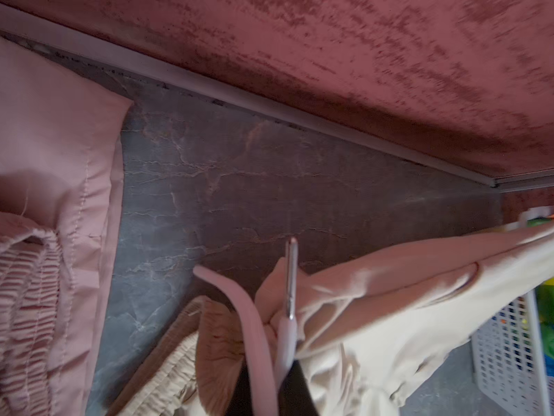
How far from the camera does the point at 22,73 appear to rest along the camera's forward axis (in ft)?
0.533

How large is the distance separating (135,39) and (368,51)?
0.734 ft

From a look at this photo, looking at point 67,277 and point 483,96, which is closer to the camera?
point 67,277

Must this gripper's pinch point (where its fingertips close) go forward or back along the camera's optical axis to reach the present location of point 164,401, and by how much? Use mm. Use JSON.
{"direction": "forward", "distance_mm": 91}

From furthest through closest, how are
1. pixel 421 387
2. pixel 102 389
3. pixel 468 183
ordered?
pixel 468 183, pixel 421 387, pixel 102 389

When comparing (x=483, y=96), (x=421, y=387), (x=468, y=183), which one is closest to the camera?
(x=483, y=96)

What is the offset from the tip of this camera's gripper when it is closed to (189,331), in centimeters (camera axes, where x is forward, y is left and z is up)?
(11.3, 7.5, -5.3)

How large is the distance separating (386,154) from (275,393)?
39.9cm

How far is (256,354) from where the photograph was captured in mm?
77

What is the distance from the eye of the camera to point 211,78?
0.264 m

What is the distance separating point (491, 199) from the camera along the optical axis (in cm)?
57.7

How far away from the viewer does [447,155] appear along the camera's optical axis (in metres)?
0.484

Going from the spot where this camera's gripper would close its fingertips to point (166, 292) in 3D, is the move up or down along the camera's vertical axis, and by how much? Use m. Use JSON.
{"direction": "down", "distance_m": 0.023}

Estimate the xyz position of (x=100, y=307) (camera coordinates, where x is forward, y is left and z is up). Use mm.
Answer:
(187, 145, -76)

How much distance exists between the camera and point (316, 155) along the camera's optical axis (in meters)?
0.319

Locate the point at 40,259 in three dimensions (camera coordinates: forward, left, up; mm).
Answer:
(156, 164, -33)

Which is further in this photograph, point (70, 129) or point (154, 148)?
point (154, 148)

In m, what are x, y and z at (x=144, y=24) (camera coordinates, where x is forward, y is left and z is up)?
(0.204, 0.119, 0.153)

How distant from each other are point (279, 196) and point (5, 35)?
267 millimetres

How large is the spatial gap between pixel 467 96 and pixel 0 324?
465 millimetres

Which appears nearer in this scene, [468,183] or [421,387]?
[421,387]

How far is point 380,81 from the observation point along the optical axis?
0.269 m

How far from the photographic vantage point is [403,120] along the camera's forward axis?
1.160 ft

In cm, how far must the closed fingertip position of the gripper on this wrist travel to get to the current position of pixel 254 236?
17.1

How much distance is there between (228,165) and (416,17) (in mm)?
204

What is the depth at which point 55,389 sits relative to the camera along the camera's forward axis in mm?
165
